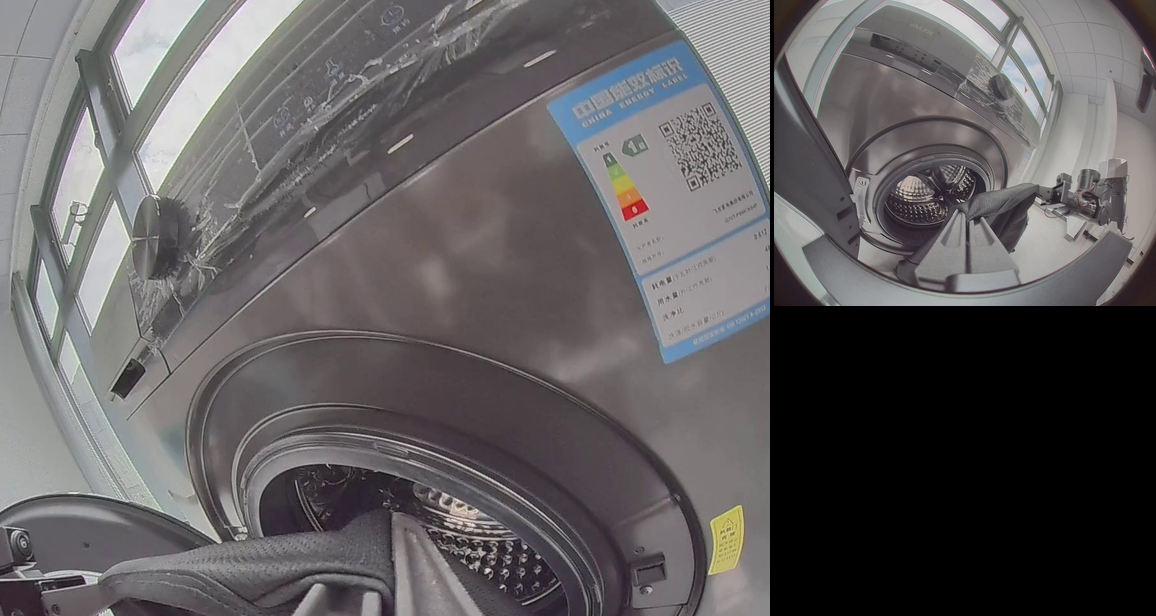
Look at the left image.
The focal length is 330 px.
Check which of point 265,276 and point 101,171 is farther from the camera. Point 101,171.
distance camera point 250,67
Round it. About 16cm.
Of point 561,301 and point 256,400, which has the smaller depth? Point 561,301.
